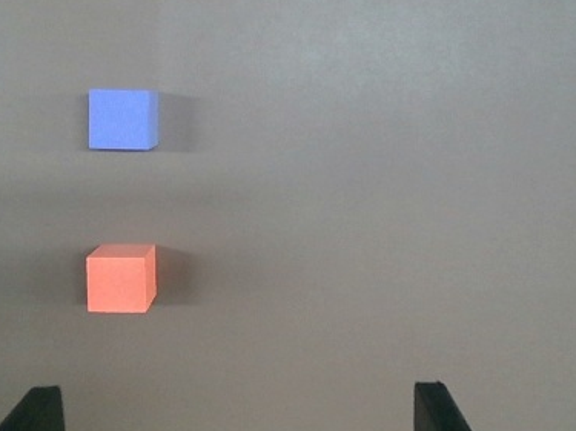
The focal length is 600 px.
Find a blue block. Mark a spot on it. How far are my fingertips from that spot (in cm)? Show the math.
Where the fingertips would meet: at (239, 393), depth ~ 16.4 cm
Blue block: at (123, 114), depth ~ 59.9 cm
Ahead = object depth - fingertip depth = 59.9 - 16.4 = 43.5 cm
Right of the fingertips ~ -14.5 cm
Down from the fingertips ~ -12.3 cm
Distance = sqrt(ahead**2 + right**2 + down**2) = sqrt(43.5**2 + (-14.5)**2 + (-12.3)**2) = 47.5 cm
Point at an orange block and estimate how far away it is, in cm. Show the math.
Pixel: (119, 267)
Edge pixels: (121, 244), (121, 312)
Span in pixels = 312 - 244 = 68 px
True span ~ 7.3 cm
Distance from the camera = focal length * true span / span in pixels = 600 * 7.3 / 68 = 64.4 cm
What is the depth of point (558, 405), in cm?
71.6
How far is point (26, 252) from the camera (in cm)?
68.0
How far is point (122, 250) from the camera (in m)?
0.651
